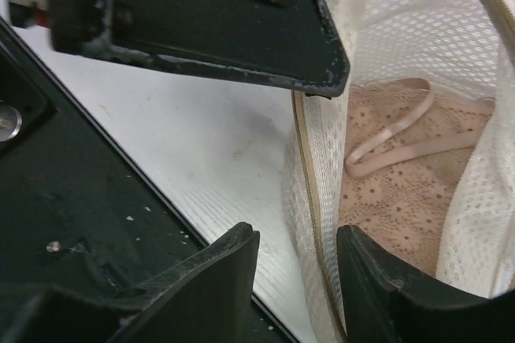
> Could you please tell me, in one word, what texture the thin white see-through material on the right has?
Mesh
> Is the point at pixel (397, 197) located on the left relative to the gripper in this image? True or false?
False.
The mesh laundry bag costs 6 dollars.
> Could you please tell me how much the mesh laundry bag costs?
The mesh laundry bag costs 6 dollars.
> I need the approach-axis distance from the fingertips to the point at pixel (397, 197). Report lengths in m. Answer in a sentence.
Measured along the approach axis, the fingertips are short of the point at pixel (397, 197) by 0.047 m.
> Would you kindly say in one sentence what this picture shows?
It shows a close-up of black gripper parts beside a white, see-through fabric item with a tan edge, with beige straps visible on its inner side.
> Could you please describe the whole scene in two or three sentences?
Black gripper parts reach in from the top and bottom of the view, close to a sheer white fabric item with a narrow tan edge. Beige straps can be seen within the fabric on the right. A plain white surface lies behind, and a dark, scuffed object with a round metal fitting is on the left.
